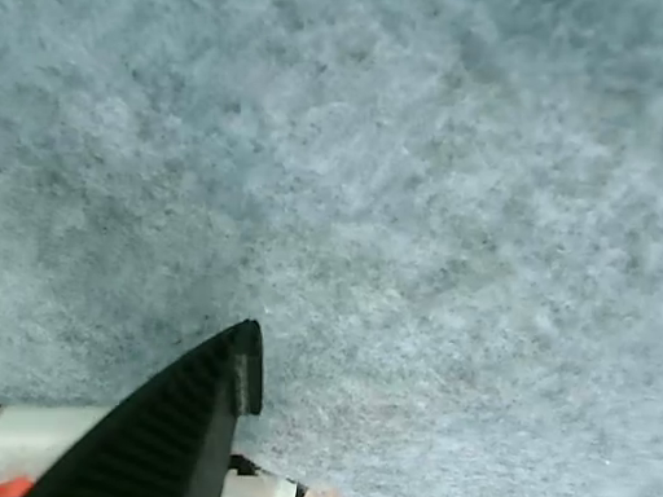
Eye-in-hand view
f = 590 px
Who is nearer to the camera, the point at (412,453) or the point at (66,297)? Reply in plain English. Should be the point at (66,297).
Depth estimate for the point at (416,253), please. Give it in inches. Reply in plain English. Its depth is about 5.3in.
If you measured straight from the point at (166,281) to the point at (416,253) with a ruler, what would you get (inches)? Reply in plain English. The distance is about 2.5in.
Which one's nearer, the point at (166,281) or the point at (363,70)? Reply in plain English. The point at (363,70), I think.
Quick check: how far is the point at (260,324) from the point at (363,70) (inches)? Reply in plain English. Around 2.9in, point to point.
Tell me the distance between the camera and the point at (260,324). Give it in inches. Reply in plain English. Somewhere near 6.0in.
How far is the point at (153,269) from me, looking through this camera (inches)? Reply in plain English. I'd estimate 5.7in.
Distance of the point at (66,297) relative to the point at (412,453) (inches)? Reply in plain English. That's roughly 4.3in.
